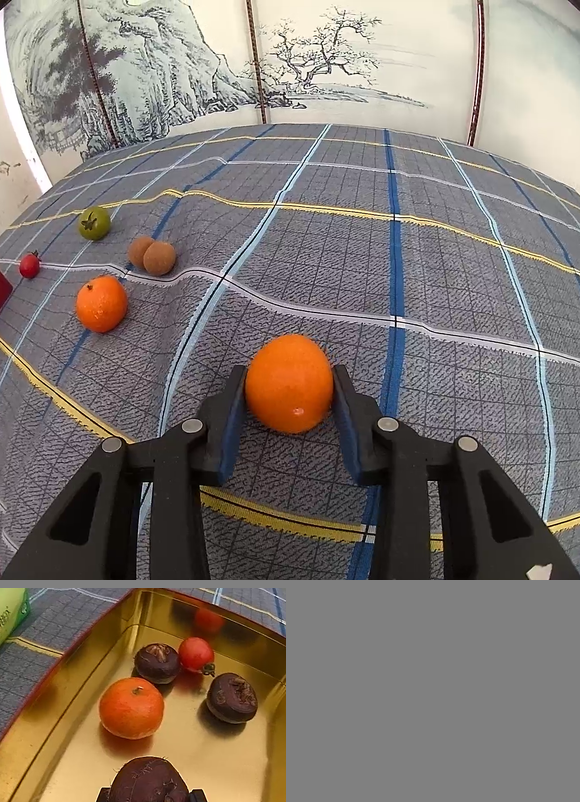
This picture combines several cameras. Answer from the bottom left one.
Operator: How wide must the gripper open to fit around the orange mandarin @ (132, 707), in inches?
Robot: 1.6
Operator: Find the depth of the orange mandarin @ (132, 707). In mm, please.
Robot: 151
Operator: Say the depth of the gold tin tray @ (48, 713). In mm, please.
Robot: 150
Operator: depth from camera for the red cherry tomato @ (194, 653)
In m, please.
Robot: 0.201
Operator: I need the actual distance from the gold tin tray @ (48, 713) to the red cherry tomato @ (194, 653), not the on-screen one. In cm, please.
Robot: 12.1
